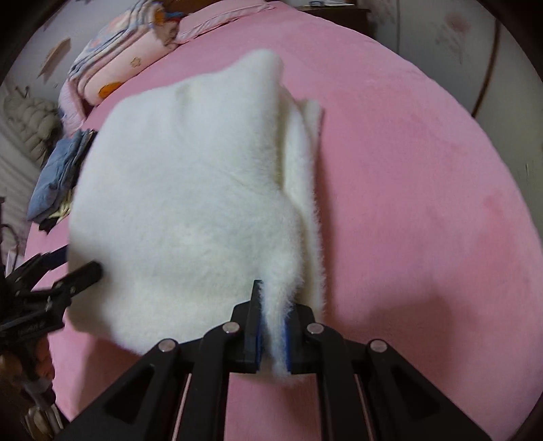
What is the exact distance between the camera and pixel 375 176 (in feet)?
0.480

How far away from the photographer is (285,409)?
9.8 centimetres

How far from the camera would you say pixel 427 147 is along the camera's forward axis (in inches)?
5.67

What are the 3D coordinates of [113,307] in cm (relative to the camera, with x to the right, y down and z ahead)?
(-12.7, 5.9, 12.1)

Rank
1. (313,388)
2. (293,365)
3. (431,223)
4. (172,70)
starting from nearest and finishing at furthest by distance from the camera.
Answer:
(293,365)
(313,388)
(431,223)
(172,70)

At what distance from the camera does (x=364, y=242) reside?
5.12 inches

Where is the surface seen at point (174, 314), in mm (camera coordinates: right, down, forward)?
(-63, 53, 117)

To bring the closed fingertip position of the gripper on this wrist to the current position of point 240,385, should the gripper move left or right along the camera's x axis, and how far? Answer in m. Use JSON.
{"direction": "left", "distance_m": 0.022}

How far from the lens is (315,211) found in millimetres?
136

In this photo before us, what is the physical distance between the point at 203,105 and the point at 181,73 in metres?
0.477

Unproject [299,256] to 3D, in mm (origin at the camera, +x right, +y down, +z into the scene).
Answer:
(17, 14, 123)

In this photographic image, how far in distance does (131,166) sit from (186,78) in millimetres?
400

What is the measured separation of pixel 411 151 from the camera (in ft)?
0.480

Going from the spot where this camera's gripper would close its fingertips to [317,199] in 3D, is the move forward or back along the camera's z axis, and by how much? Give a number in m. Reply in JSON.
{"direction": "forward", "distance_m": 0.022}

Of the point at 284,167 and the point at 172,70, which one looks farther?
the point at 172,70

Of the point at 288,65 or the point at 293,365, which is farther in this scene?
the point at 288,65

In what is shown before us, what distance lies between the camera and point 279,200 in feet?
0.419

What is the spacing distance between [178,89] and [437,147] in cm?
28.5

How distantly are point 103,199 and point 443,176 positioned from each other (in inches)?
12.70

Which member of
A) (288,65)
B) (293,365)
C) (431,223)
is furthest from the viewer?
(288,65)

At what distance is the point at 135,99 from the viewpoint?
19.2 centimetres

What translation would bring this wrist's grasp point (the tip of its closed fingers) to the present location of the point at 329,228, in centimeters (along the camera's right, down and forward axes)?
(3.9, -4.0, 1.1)

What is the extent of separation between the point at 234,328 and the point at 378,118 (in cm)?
22.4

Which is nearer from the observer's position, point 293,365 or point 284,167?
point 293,365

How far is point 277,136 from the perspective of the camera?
0.142 metres

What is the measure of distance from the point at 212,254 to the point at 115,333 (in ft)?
0.369

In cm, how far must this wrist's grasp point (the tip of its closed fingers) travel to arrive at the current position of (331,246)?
4.9
